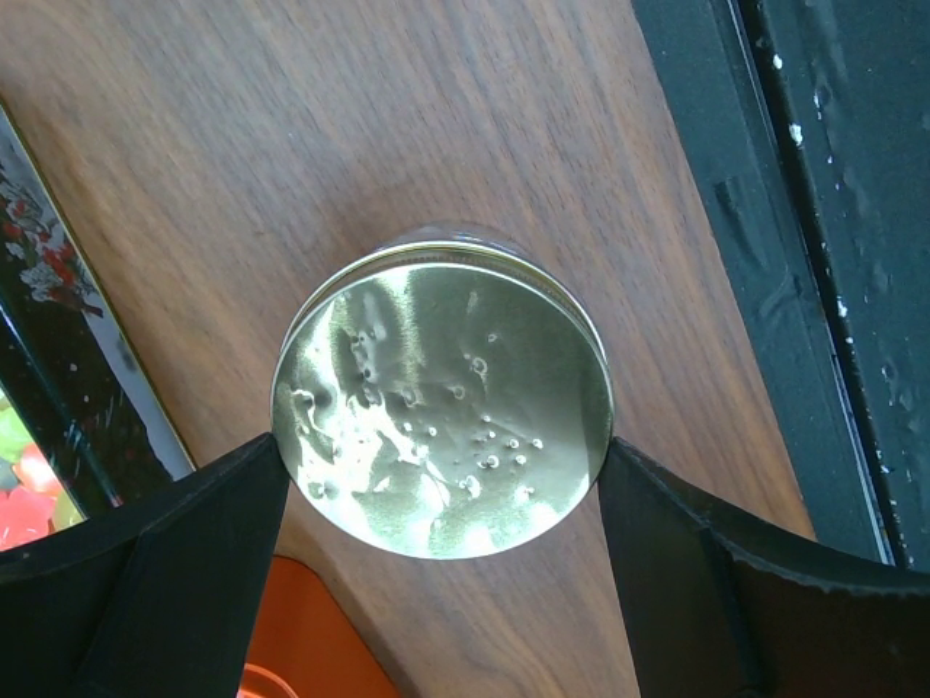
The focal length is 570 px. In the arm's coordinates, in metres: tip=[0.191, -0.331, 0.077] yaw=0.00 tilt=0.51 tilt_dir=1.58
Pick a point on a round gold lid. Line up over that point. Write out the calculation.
Round gold lid: at (443, 400)
Spot straight below the gripper: (443, 447)
Gap right in the image ≈ 0.002 m
Gap up in the image ≈ 0.022 m
Image right, in the arm's axes = (cos(yaw), sin(yaw)) = (cos(0.00), sin(0.00)) = (1.000, 0.000)
Image up, in the arm's axes = (-sin(yaw), cos(yaw)) = (0.000, 1.000)
Move = gap right · image right + gap up · image up = 0.002 · (1.000, 0.000) + 0.022 · (0.000, 1.000) = (0.002, 0.022) m
New position = tip + move = (0.191, -0.331) + (0.002, 0.022) = (0.193, -0.309) m
Length of the move = √(0.002² + 0.022²) = 0.022 m
Lined up already (within 0.02 m)? 0.022 ≥ 0.02, so no
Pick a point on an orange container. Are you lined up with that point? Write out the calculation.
Orange container: at (308, 653)
Spot straight below the gripper: (443, 447)
Gap right in the image ≈ -0.051 m
Gap up in the image ≈ -0.100 m
Image right, in the arm's axes = (cos(yaw), sin(yaw)) = (cos(0.00), sin(0.00)) = (1.000, 0.000)
Image up, in the arm's axes = (-sin(yaw), cos(yaw)) = (0.000, 1.000)
Move = gap right · image right + gap up · image up = -0.051 · (1.000, 0.000) + (-0.100) · (0.000, 1.000) = (-0.051, -0.100) m
New position = tip + move = (0.191, -0.331) + (-0.051, -0.100) = (0.140, -0.431) m
Length of the move = √((-0.051)² + (-0.100)²) = 0.112 m
Lined up (within 0.02 m)? 0.112 ≥ 0.02, so no
